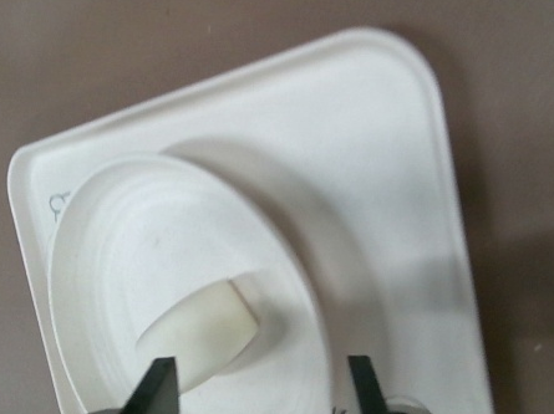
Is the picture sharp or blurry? Blurry
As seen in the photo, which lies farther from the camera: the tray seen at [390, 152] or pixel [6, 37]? pixel [6, 37]
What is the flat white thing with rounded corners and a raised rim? a tray
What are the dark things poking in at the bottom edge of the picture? They look like the tips of the gripper's fingers.
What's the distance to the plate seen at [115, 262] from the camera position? around 0.309 meters
